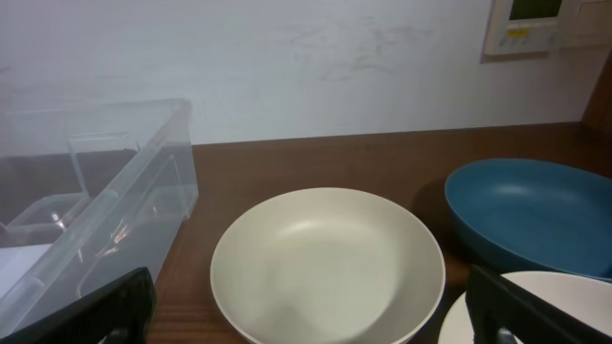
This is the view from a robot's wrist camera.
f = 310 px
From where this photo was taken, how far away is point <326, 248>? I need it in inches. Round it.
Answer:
13 in
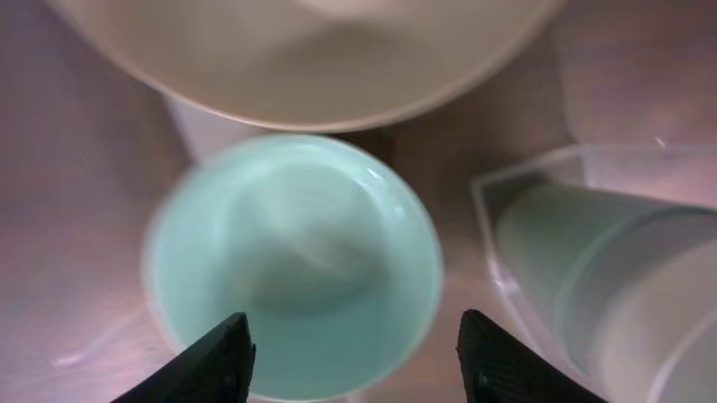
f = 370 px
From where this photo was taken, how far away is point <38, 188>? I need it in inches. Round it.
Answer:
8 in
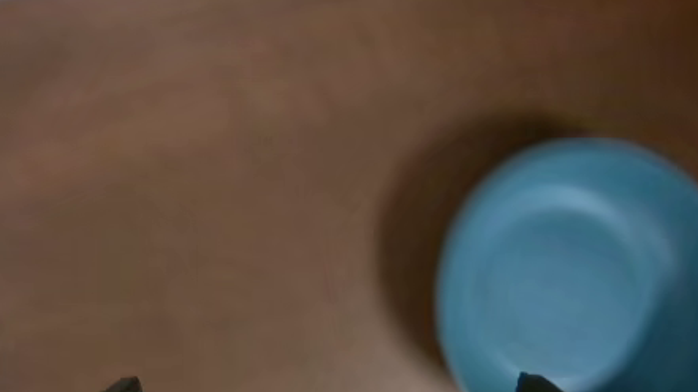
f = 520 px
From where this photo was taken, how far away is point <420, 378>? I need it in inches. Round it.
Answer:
14 in
